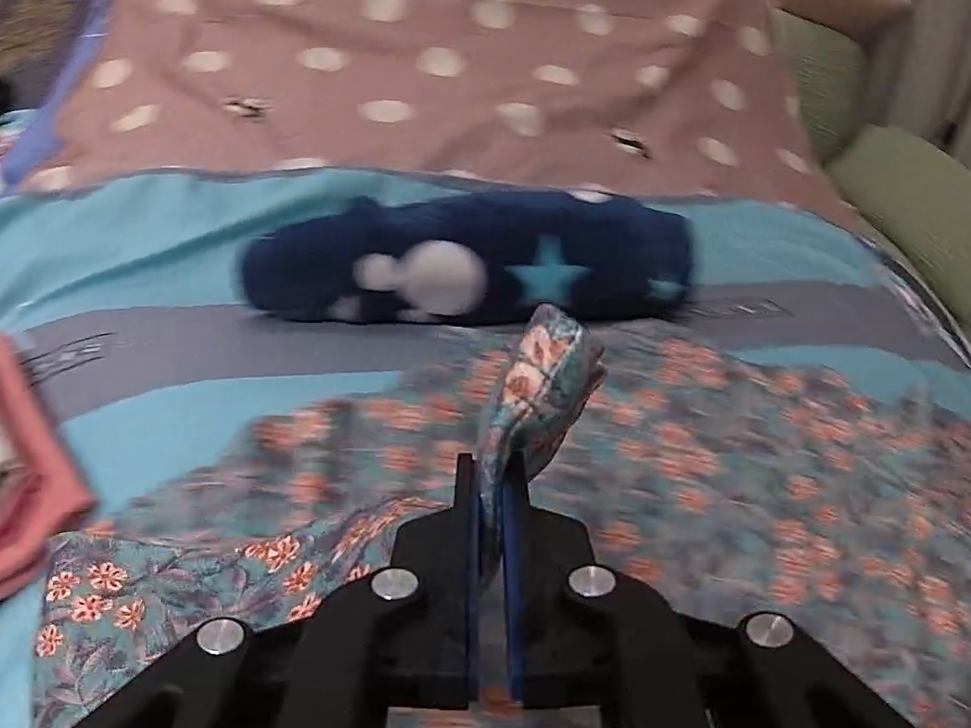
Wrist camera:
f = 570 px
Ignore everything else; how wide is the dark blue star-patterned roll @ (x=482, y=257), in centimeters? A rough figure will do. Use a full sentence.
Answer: The dark blue star-patterned roll @ (x=482, y=257) has a width of 10 centimeters.
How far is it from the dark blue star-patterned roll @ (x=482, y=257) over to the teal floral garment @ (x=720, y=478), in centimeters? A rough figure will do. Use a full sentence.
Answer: The distance from the dark blue star-patterned roll @ (x=482, y=257) to the teal floral garment @ (x=720, y=478) is 22 centimeters.
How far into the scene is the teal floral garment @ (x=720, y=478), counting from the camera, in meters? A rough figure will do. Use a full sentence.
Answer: From where the picture was taken, the teal floral garment @ (x=720, y=478) is about 0.30 meters away.
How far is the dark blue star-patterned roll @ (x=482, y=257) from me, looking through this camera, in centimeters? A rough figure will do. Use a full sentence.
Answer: The dark blue star-patterned roll @ (x=482, y=257) lies at roughly 40 centimeters from the camera.
